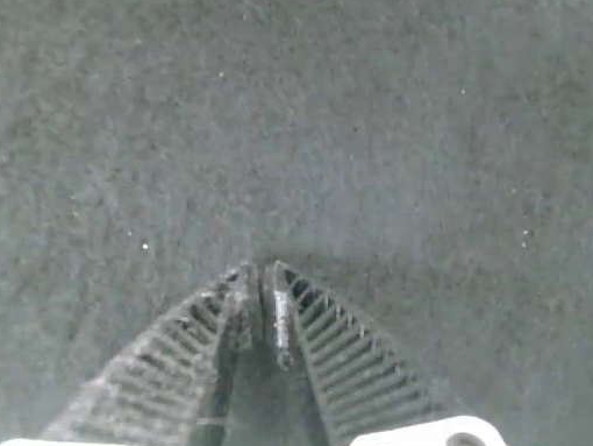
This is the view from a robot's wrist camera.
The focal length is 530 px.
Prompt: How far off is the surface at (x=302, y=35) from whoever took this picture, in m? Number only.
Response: 0.130

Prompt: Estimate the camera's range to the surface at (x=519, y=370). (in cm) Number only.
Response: 13.8

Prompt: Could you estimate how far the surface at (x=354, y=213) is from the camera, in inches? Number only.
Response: 5.2

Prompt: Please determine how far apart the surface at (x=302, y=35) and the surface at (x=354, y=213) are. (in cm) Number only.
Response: 4.6

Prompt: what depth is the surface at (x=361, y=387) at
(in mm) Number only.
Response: 89

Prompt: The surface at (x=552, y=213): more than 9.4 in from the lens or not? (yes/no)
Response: no

